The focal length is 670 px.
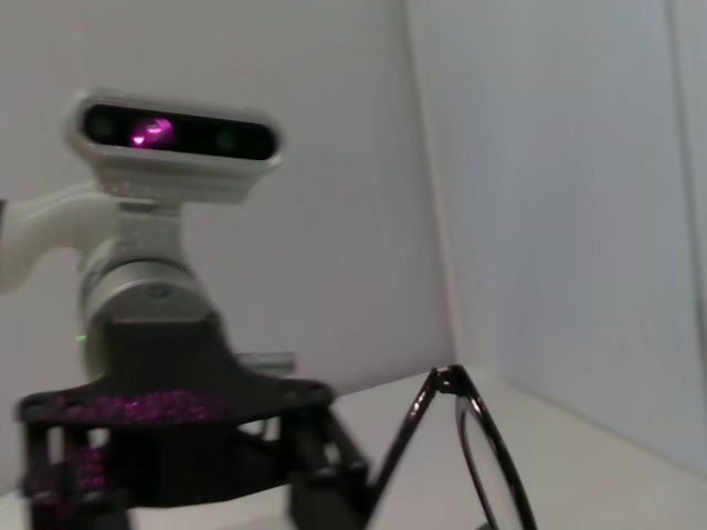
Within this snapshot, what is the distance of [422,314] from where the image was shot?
0.84 m

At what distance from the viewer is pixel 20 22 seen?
65.3cm

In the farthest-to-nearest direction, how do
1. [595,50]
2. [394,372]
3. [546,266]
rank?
[394,372] → [546,266] → [595,50]

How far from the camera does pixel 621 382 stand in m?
0.58

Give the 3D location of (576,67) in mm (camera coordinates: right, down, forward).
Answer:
(166, -154, 520)

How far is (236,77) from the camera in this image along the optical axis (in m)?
0.72

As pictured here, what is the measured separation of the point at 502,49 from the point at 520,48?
0.03 m

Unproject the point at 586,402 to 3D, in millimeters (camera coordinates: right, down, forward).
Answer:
(211, 127, 632)

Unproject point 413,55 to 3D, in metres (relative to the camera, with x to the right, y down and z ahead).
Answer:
(0.060, -0.241, 0.765)

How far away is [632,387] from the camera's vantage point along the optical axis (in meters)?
0.57

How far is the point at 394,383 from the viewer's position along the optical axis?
2.603 feet

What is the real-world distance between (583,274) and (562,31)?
0.20 metres

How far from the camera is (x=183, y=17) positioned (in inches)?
27.39

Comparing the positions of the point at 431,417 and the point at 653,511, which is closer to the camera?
the point at 653,511

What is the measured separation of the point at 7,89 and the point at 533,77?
503mm

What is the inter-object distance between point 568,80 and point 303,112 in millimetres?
319

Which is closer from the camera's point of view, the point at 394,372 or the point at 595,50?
the point at 595,50

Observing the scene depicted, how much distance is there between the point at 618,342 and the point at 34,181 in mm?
589

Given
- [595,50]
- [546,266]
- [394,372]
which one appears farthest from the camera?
[394,372]

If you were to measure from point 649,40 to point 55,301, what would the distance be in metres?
0.64

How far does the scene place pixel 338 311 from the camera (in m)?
0.80

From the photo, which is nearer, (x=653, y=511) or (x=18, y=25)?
(x=653, y=511)

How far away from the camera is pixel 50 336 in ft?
2.46
